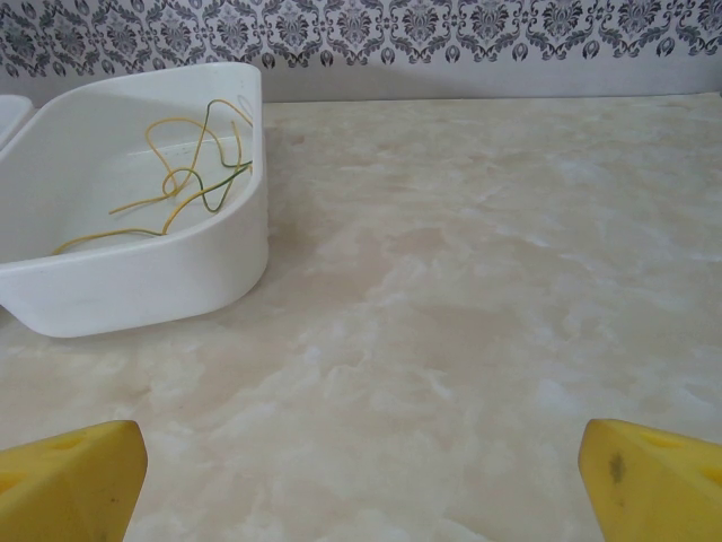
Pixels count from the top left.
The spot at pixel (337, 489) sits 0.18 m from the camera.
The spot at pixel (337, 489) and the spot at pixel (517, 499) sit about 0.07 m from each other.
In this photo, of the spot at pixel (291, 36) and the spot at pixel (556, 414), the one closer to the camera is the spot at pixel (556, 414).
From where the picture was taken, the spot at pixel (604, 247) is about 0.26 m away.
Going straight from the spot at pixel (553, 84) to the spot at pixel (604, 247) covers 0.22 m.
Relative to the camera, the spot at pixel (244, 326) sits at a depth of 0.24 m.
